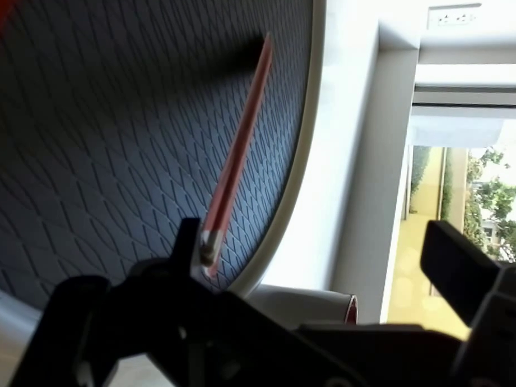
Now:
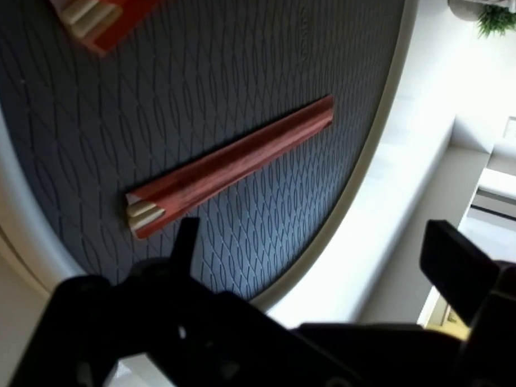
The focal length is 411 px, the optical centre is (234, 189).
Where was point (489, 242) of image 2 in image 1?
[435, 134]
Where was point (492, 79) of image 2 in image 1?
out of view
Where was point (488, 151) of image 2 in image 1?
[416, 47]
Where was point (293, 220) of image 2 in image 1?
[262, 174]
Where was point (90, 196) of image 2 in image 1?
[32, 232]
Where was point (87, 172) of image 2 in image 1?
[18, 206]
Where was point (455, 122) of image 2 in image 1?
[380, 26]
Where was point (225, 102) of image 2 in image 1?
[157, 70]
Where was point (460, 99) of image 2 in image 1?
[379, 2]
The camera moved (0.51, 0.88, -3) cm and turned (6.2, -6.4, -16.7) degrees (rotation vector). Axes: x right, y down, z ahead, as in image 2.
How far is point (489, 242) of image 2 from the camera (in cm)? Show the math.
In image 1: (435, 134)
Lens distortion: small
Without the rotation = (435, 134) rotated by (-6.2, 6.4, 16.7) degrees = (496, 247)
Shift in x = 496 − 489 = 7 px, too small to triangulate
Estimated depth ≈ 118.3 cm
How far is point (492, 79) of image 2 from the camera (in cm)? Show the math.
In image 1: out of view, so can't triangulate
Estimated depth ≈ 92.3 cm
